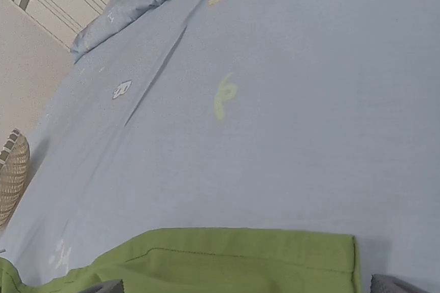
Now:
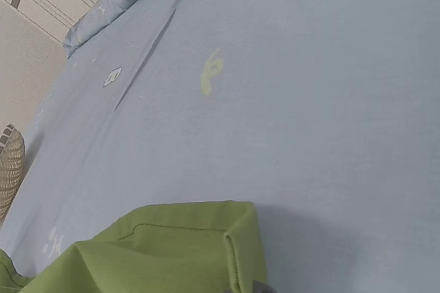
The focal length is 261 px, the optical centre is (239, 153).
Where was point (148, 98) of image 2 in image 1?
[159, 116]
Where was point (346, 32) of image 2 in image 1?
[359, 67]
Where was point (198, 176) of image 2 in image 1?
[212, 202]
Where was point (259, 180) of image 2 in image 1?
[273, 211]
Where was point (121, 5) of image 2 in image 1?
[130, 15]
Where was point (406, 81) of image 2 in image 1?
[416, 123]
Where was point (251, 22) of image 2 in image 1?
[265, 47]
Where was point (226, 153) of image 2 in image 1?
[240, 182]
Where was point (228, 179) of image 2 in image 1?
[242, 208]
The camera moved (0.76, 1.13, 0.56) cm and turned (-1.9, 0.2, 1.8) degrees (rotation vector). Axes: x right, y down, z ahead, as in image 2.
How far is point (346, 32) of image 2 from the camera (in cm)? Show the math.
In image 1: (359, 67)
Lens distortion: too large to triangulate
Depth by eye ≈ 13.5 cm
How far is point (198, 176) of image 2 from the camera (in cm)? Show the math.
In image 1: (212, 202)
Lens distortion: small
With the camera's turn undone = (212, 202) rotated by (1.9, -0.2, -1.8) degrees = (213, 194)
Shift in y = 194 - 176 = 18 px
Pixels from centre = 194 - 153 = 41 px
Depth = (focal length × move down - pixels from centre × move ahead) / shift = (261 × 1.13 - 41 × 0.56) / 18 = (294.93 - 22.96) / 18 = 271.97 / 18 = 15.1 cm
